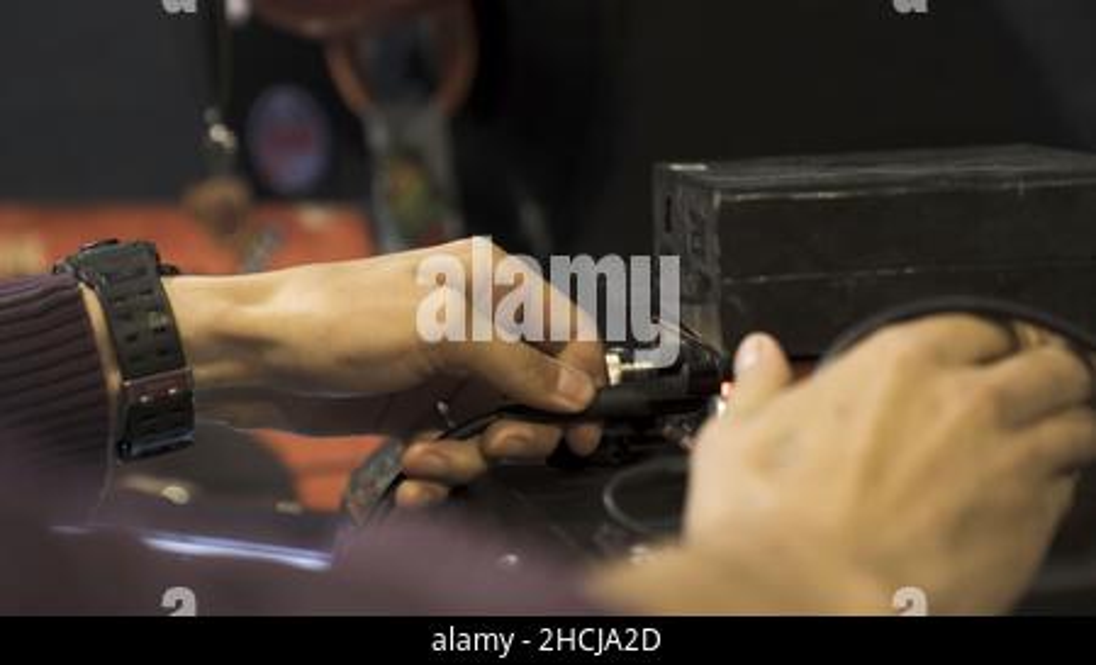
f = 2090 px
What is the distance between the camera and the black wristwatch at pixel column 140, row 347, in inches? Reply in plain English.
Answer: The estimated depth of the black wristwatch at pixel column 140, row 347 from the camera is 26.3 inches.
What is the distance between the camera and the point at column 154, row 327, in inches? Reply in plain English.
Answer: The estimated depth of the point at column 154, row 327 from the camera is 26.5 inches.
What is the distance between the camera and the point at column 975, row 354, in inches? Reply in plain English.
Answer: The estimated depth of the point at column 975, row 354 from the camera is 20.9 inches.
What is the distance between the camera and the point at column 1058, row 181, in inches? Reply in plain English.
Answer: The estimated depth of the point at column 1058, row 181 from the camera is 25.0 inches.
